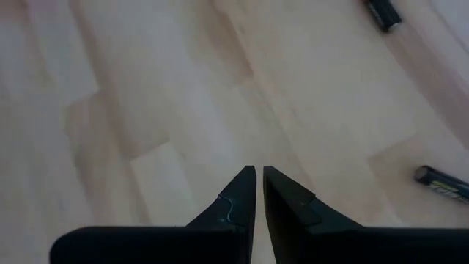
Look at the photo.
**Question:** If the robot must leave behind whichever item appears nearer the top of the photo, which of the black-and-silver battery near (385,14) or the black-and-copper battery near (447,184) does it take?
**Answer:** the black-and-copper battery

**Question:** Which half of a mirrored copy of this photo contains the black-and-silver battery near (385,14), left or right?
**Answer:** left

